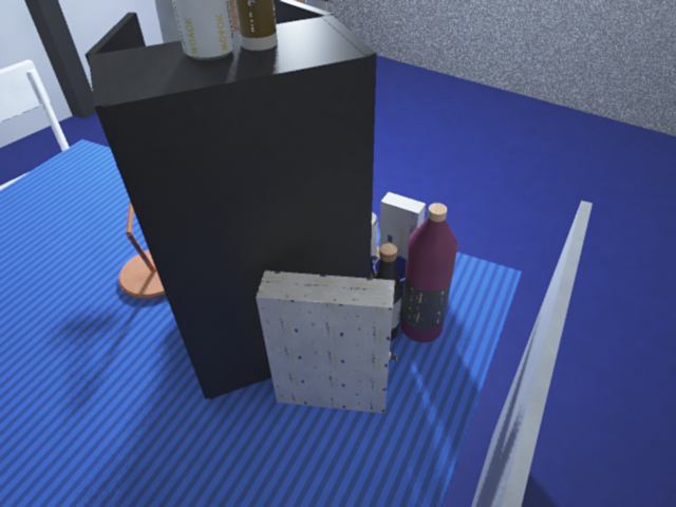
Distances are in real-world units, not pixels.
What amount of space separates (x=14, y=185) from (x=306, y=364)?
115.3 centimetres

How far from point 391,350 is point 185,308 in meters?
0.433

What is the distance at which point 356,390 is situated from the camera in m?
0.884

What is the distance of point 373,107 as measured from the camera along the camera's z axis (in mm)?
685

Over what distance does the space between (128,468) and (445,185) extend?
2151mm

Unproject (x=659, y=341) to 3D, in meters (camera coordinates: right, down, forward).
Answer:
(1.208, 0.331, 1.917)

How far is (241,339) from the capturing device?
87.9 centimetres

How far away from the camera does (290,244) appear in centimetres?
78.2

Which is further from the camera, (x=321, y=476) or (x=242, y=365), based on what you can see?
(x=242, y=365)

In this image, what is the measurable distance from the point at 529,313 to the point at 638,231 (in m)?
0.792

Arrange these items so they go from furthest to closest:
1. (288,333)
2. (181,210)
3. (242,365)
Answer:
(242,365) → (288,333) → (181,210)

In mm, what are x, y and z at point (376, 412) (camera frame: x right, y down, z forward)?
(70, 288, 926)

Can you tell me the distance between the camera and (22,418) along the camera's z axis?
935mm

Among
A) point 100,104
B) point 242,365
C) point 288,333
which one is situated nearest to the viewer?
point 100,104

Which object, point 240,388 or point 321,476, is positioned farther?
point 240,388

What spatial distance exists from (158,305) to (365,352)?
54.7 centimetres

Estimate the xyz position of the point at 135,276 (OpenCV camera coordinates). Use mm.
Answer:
(-464, 52, 1172)

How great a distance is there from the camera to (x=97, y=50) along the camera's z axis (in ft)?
2.182

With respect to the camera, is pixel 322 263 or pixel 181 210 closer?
pixel 181 210

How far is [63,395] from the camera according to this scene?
96.8cm

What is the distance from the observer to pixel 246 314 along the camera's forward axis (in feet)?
2.766

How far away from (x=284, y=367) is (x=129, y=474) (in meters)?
0.315

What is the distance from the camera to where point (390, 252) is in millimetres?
895
